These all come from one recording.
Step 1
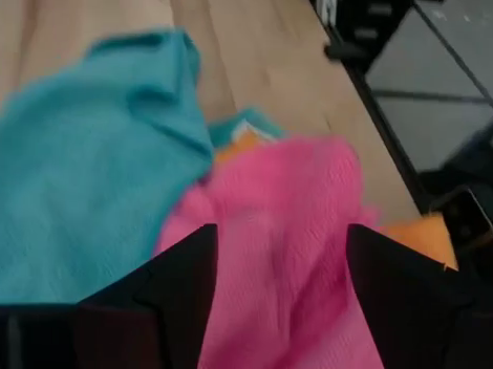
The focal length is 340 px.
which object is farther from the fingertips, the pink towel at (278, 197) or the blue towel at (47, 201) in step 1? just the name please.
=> The blue towel
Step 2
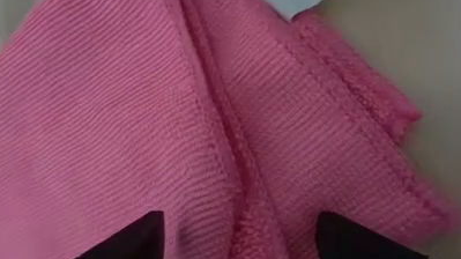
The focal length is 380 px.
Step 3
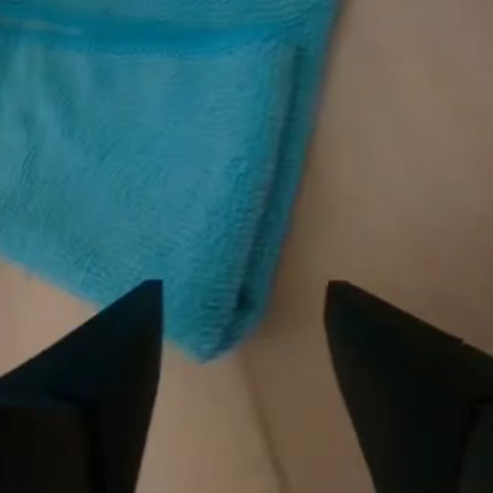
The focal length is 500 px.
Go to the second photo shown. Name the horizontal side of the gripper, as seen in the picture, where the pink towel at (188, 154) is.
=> Left
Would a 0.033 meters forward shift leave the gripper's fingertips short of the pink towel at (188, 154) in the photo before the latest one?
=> Nope
